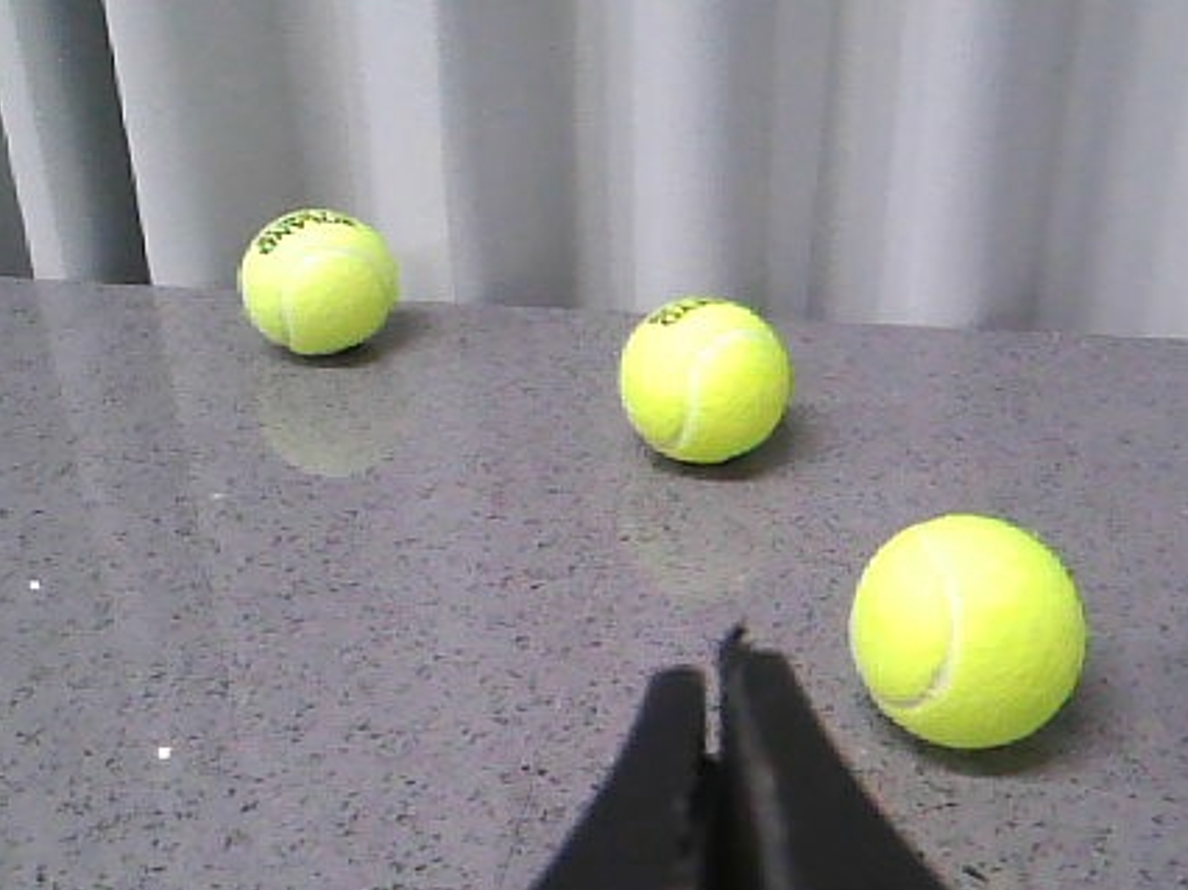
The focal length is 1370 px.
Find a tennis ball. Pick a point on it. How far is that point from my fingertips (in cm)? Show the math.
Where the fingertips would meet: pixel (731, 763), depth ≈ 11.7 cm
Tennis ball: pixel (969, 612), depth ≈ 37.5 cm
Forward = object depth - fingertip depth = 37.5 - 11.7 = 25.8 cm
Right of the fingertips ≈ 7.1 cm
Down from the fingertips ≈ 3.0 cm
Distance = sqrt(forward^2 + right^2 + down^2) = sqrt(25.8^2 + 7.1^2 + 3.0^2) = 26.9 cm
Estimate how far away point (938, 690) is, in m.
0.378
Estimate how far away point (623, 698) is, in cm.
42.1
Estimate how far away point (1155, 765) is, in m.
0.399
